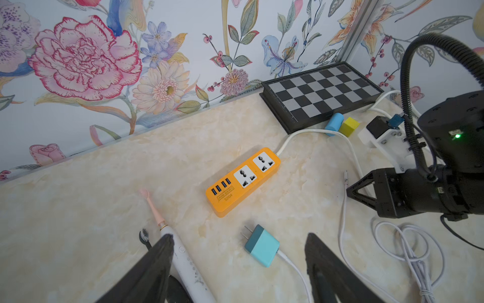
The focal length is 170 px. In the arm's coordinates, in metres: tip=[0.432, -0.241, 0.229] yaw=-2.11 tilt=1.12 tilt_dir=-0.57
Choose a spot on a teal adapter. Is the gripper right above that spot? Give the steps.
Teal adapter: at (261, 245)
Where the gripper would land: (231, 271)
Gap right in the image ≈ 0.043 m
Gap up in the image ≈ 0.029 m
Image right, in the arm's axes = (cos(yaw), sin(yaw)) = (cos(-2.11), sin(-2.11)) = (-0.513, -0.858)
Image up, in the arm's axes = (-sin(yaw), cos(yaw)) = (0.858, -0.513)
Move = gap right * image right + gap up * image up = 0.043 * (-0.513, -0.858) + 0.029 * (0.858, -0.513) = (0.003, -0.052) m
New position = tip + move = (0.432, -0.241) + (0.003, -0.052) = (0.435, -0.293) m
Distance to move = sqrt(0.003^2 + (-0.052)^2) = 0.052 m
Lined up (within 0.02 m)? 0.052 >= 0.02, so no
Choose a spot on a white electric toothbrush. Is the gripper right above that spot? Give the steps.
White electric toothbrush: at (197, 288)
Where the gripper would land: (231, 271)
Gap right in the image ≈ -0.047 m
Gap up in the image ≈ -0.020 m
Image right, in the arm's axes = (cos(yaw), sin(yaw)) = (cos(-2.11), sin(-2.11)) = (-0.513, -0.858)
Image up, in the arm's axes = (-sin(yaw), cos(yaw)) = (0.858, -0.513)
Move = gap right * image right + gap up * image up = -0.047 * (-0.513, -0.858) + (-0.020) * (0.858, -0.513) = (0.007, 0.051) m
New position = tip + move = (0.432, -0.241) + (0.007, 0.051) = (0.439, -0.190) m
Distance to move = sqrt(0.007^2 + 0.051^2) = 0.051 m
Lined up (within 0.02 m)? 0.051 >= 0.02, so no
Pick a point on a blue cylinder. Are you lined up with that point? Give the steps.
Blue cylinder: at (335, 122)
Where the gripper would land: (231, 271)
Gap right in the image ≈ 0.248 m
Gap up in the image ≈ 0.285 m
Image right, in the arm's axes = (cos(yaw), sin(yaw)) = (cos(-2.11), sin(-2.11)) = (-0.513, -0.858)
Image up, in the arm's axes = (-sin(yaw), cos(yaw)) = (0.858, -0.513)
Move = gap right * image right + gap up * image up = 0.248 * (-0.513, -0.858) + 0.285 * (0.858, -0.513) = (0.117, -0.359) m
New position = tip + move = (0.432, -0.241) + (0.117, -0.359) = (0.549, -0.600) m
Distance to move = sqrt(0.117^2 + (-0.359)^2) = 0.378 m
Lined up (within 0.02 m)? 0.378 >= 0.02, so no
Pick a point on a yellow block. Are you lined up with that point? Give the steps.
Yellow block: at (350, 124)
Where the gripper would land: (231, 271)
Gap right in the image ≈ 0.282 m
Gap up in the image ≈ 0.278 m
Image right, in the arm's axes = (cos(yaw), sin(yaw)) = (cos(-2.11), sin(-2.11)) = (-0.513, -0.858)
Image up, in the arm's axes = (-sin(yaw), cos(yaw)) = (0.858, -0.513)
Move = gap right * image right + gap up * image up = 0.282 * (-0.513, -0.858) + 0.278 * (0.858, -0.513) = (0.094, -0.385) m
New position = tip + move = (0.432, -0.241) + (0.094, -0.385) = (0.526, -0.626) m
Distance to move = sqrt(0.094^2 + (-0.385)^2) = 0.396 m
Lined up (within 0.02 m)? 0.396 >= 0.02, so no
